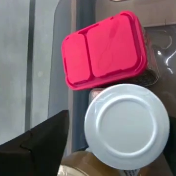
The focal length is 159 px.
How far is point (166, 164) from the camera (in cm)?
16.0
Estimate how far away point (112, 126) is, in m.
0.08
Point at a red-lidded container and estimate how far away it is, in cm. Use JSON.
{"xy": [103, 49], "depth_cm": 11.1}
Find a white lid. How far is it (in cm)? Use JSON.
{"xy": [127, 126], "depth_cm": 8.0}
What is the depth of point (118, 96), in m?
0.08
